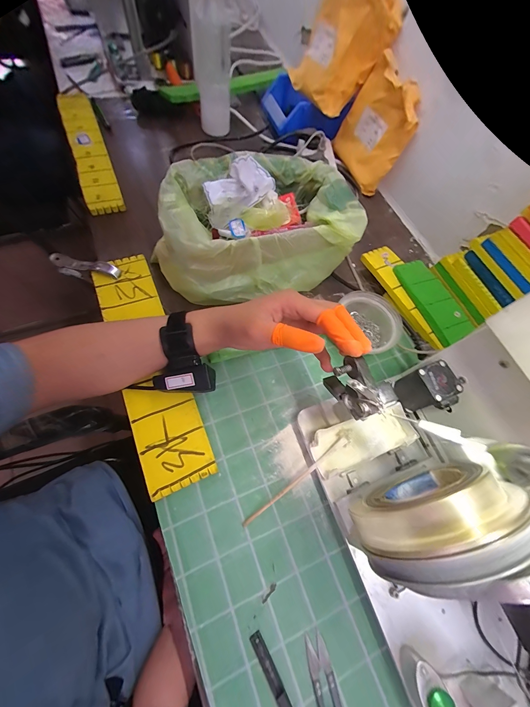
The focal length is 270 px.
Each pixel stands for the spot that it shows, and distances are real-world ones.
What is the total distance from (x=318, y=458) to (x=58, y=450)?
50.1 cm

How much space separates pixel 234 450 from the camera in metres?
0.34

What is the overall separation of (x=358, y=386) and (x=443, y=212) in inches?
18.97

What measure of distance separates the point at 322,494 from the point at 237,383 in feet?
0.58

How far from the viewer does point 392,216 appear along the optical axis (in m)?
0.57

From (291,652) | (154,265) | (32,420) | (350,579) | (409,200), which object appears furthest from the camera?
(409,200)

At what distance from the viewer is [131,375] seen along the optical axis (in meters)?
0.32

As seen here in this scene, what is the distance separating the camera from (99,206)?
0.47 m

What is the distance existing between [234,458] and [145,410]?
127mm

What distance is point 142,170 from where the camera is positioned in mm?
562

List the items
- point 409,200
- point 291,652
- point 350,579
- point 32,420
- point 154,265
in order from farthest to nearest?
point 409,200 → point 154,265 → point 32,420 → point 350,579 → point 291,652

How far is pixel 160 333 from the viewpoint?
0.30m

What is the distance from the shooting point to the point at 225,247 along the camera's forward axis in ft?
1.16

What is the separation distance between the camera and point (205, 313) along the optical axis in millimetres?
313

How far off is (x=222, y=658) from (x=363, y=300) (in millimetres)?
447

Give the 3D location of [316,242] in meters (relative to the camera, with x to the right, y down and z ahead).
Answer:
(0.073, -0.158, 0.386)

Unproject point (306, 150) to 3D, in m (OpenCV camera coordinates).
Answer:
(0.084, -0.409, 0.544)

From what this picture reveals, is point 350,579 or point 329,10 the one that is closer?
point 350,579

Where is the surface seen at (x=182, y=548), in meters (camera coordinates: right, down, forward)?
(-0.091, 0.215, 0.298)

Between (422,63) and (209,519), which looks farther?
(422,63)

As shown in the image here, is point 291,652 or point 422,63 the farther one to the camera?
point 422,63

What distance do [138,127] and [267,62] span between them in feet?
1.74

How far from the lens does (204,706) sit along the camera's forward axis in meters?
0.25
